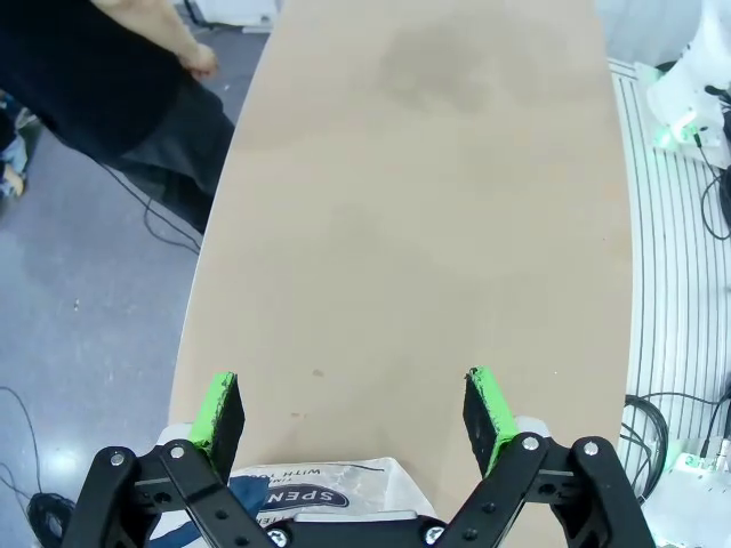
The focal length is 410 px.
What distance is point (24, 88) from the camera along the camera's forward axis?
39.0 cm

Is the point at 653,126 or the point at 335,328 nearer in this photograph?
the point at 335,328

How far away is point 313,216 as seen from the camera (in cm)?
50.8

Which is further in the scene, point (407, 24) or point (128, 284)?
point (128, 284)

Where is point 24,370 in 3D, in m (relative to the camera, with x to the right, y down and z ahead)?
(-1.308, 0.345, 1.235)

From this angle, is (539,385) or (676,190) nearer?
(539,385)

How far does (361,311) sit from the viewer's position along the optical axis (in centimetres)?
47.7

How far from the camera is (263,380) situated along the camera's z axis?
1.515ft

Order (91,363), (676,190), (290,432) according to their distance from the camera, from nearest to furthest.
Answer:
(290,432), (676,190), (91,363)

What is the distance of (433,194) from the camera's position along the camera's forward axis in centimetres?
51.2

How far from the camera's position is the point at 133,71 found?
19.98 inches

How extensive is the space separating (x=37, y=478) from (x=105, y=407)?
1.672 ft

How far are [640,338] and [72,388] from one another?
1661 millimetres

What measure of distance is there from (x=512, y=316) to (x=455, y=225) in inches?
5.20

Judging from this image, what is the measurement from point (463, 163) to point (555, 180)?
0.134m

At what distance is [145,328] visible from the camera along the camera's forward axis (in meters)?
1.265

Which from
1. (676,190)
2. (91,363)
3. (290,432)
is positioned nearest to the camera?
(290,432)

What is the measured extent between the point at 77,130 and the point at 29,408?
1.298 metres

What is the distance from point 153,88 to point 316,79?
269 millimetres

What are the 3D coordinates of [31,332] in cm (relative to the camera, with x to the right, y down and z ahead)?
(-128.1, 19.7, 127.2)

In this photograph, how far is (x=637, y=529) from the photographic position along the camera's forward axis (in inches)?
2.48

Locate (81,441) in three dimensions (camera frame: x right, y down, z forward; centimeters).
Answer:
(-97.8, 56.4, 117.3)

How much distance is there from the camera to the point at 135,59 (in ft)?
1.635
